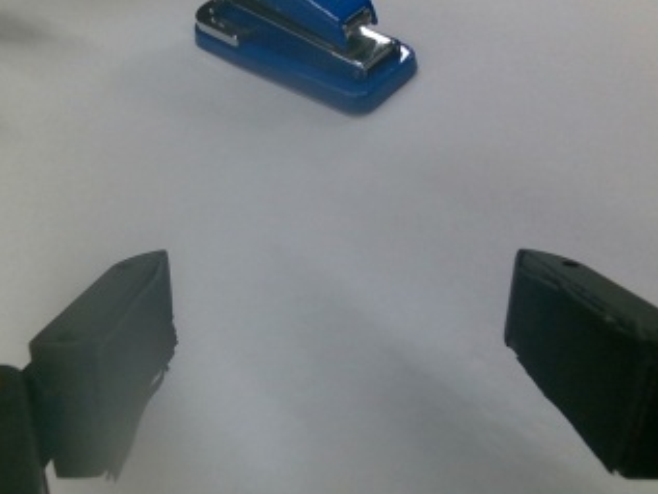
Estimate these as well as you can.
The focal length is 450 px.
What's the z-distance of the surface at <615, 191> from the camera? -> 17.6 cm
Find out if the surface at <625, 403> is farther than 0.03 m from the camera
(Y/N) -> Y
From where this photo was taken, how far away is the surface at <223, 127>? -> 22.1 cm
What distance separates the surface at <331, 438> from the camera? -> 13.7 cm
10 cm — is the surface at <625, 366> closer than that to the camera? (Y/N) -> Y
